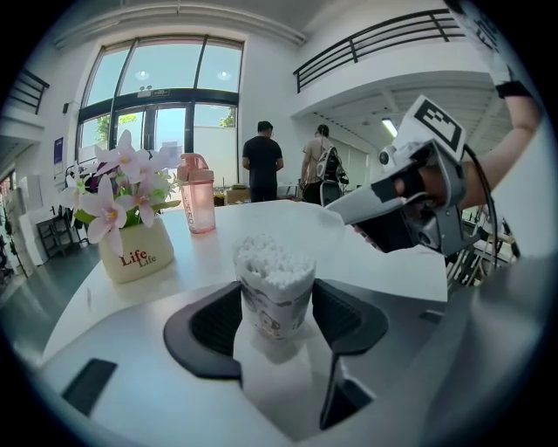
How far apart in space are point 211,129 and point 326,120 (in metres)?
2.869

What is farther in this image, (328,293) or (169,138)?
(169,138)

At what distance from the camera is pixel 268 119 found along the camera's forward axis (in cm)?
228.5

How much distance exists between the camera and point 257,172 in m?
1.485

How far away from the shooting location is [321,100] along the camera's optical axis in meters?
1.797

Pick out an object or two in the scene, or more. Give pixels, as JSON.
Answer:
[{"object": "container", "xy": [274, 293]}]

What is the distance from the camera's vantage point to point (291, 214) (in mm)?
472

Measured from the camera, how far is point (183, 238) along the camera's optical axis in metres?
0.279

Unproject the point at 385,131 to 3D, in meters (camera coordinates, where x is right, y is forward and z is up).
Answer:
(3.184, 2.751, 2.564)

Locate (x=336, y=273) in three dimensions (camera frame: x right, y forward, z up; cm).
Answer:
(8.9, 18.0, -8.3)

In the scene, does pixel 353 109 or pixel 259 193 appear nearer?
pixel 259 193

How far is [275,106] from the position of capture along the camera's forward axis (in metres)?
2.252

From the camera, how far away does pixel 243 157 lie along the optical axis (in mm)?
1440

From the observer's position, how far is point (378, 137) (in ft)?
10.882

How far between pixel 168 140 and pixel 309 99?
8.961 feet

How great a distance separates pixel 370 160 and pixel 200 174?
20.909ft

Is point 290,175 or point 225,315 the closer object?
point 225,315

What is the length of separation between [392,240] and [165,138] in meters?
3.031
